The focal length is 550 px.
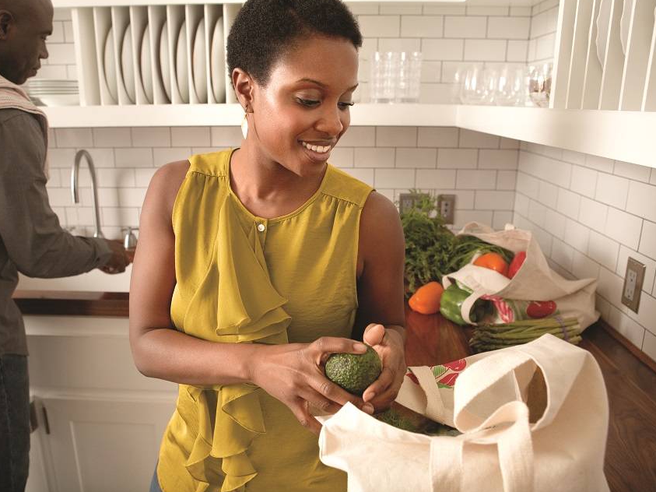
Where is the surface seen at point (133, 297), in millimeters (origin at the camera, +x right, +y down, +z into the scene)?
(-347, 92, 959)

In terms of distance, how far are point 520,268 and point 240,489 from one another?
0.96 m

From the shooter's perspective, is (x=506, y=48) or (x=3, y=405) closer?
(x=3, y=405)

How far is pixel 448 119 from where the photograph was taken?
198cm

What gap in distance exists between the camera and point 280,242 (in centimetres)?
95

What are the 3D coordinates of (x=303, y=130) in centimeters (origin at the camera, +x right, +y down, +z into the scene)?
(-4, -18, 85)

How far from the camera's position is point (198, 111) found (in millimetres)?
1974

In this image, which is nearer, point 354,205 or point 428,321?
point 354,205

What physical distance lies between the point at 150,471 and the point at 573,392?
1.60 m

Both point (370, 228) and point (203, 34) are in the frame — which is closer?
point (370, 228)

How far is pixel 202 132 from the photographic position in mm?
2345

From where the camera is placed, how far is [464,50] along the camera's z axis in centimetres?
223

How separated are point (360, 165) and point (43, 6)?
1348 millimetres

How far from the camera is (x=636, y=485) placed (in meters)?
0.92

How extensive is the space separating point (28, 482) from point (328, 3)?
1.87 metres

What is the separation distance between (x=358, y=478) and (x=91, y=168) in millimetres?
2011

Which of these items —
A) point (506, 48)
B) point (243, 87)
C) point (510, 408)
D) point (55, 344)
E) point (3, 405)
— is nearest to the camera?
point (510, 408)

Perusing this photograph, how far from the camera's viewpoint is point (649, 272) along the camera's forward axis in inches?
53.7

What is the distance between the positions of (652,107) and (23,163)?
1286mm

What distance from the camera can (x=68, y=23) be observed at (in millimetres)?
2246

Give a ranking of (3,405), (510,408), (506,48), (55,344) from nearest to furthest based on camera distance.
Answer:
1. (510,408)
2. (3,405)
3. (55,344)
4. (506,48)

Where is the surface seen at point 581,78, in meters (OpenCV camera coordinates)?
(0.54, -0.36, 1.20)

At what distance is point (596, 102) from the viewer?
1.16 meters
